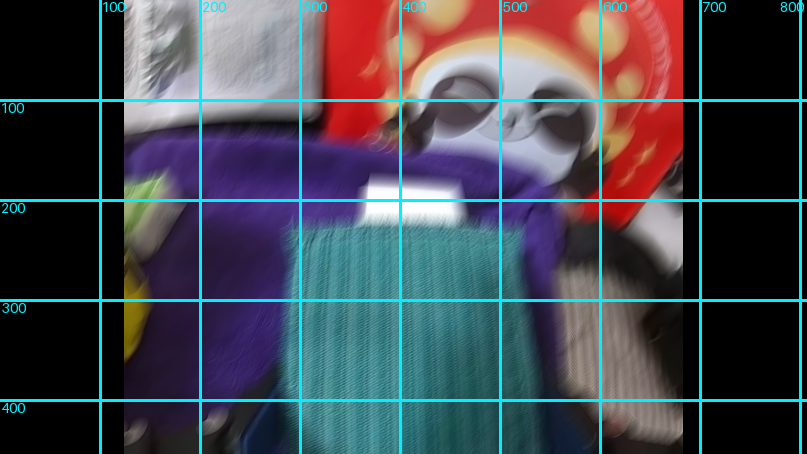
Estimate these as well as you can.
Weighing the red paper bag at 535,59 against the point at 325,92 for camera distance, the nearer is the red paper bag at 535,59.
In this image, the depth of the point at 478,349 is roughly 9 cm.
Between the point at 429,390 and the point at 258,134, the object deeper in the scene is the point at 258,134.
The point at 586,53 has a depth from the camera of 12 cm.
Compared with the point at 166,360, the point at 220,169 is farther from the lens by 8 cm.
